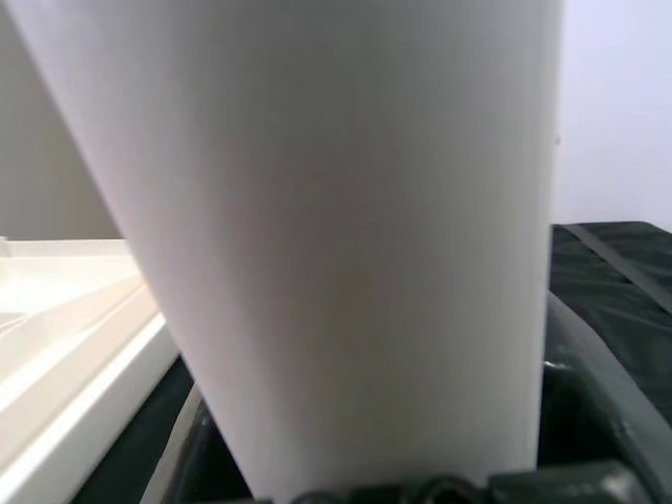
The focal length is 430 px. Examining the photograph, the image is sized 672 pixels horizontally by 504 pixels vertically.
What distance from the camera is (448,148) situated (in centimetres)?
4.6

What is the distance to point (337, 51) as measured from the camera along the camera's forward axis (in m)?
0.041

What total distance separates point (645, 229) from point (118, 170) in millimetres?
567

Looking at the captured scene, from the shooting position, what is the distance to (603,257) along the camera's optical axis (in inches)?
18.96

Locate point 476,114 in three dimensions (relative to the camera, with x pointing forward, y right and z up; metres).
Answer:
(0.046, 0.015, 0.014)

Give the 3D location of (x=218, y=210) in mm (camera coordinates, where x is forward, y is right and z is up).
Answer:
(48, -13, 4)

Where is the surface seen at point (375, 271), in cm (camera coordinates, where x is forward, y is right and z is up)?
(5.0, 0.4, -0.3)

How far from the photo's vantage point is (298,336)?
55 mm

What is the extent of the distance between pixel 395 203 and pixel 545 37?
2.4cm

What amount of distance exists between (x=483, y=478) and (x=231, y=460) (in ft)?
0.129

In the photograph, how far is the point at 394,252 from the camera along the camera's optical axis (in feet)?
0.161

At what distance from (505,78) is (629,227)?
0.537 m

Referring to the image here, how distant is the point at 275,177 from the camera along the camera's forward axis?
4.6cm

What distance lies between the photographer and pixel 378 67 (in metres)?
0.042

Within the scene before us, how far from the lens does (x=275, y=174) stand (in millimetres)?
46

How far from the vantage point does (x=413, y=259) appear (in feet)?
0.163

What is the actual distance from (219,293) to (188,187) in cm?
1.4
